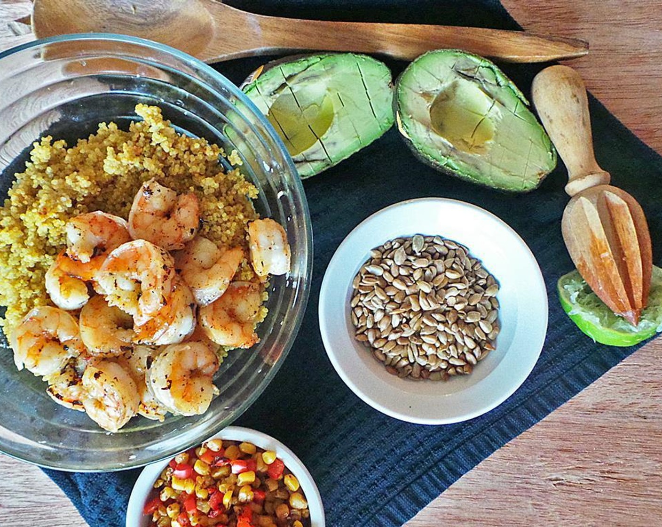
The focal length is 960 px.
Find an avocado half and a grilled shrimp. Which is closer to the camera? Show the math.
Avocado half: at (472, 121), depth ≈ 56.7 cm
Grilled shrimp: at (137, 279), depth ≈ 47.5 cm
Comparison: 47.5 < 56.7
Closer: grilled shrimp
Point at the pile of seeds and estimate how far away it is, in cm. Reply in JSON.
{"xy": [425, 308], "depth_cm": 57.3}
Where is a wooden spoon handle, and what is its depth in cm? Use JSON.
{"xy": [413, 40], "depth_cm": 57.6}
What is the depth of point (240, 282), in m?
0.516
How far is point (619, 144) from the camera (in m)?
0.594
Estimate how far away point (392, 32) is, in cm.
57.6
